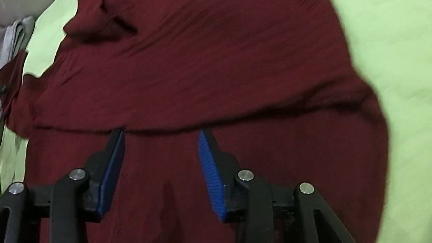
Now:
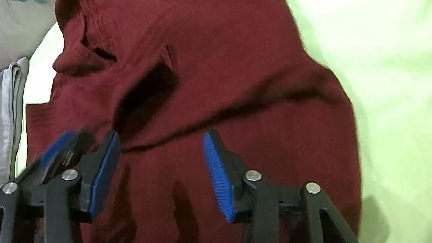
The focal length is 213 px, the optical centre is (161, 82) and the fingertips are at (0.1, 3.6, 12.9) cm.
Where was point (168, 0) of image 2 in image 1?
out of view
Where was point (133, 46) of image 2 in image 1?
[158, 21]
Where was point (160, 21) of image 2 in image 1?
[194, 2]
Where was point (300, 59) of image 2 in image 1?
[342, 73]
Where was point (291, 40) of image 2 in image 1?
[336, 52]
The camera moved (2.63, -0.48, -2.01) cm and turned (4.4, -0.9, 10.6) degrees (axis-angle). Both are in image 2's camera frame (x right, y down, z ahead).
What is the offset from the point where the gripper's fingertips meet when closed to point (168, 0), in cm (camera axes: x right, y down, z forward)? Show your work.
Match in image 1: out of view, so can't triangulate
Depth by eye ≈ 26.0 cm
Right of the camera ≈ 0.8 cm
Down from the camera ≈ -10.5 cm
Offset = (right, down, depth) - fingertips = (0.8, -10.5, 26.0) - (0.1, 3.6, 12.9) = (0.7, -14.1, 13.1) cm
Between the fingers? no
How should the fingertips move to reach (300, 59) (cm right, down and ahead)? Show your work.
Match in image 1: (342, 73)
Lens distortion: too large to triangulate
Depth by eye ≈ 11.4 cm
Right of the camera ≈ 8.8 cm
Down from the camera ≈ -1.4 cm
Offset = (right, down, depth) - fingertips = (8.8, -1.4, 11.4) - (0.1, 3.6, 12.9) = (8.7, -5.0, -1.5) cm
Between the fingers? no
